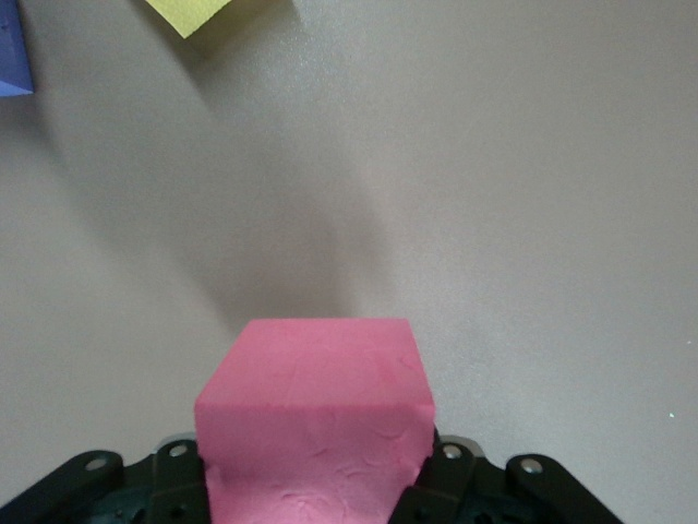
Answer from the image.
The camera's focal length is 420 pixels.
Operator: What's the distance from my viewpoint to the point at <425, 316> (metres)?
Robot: That's 0.228 m.
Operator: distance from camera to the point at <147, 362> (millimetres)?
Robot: Close to 232 mm.
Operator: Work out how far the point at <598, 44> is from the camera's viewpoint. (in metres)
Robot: 0.208 m from the camera.
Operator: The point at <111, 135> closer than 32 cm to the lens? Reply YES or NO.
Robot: YES.
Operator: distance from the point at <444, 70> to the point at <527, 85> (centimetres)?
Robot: Roughly 4.3 cm in a straight line.
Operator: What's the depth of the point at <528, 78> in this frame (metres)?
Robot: Its depth is about 0.211 m.
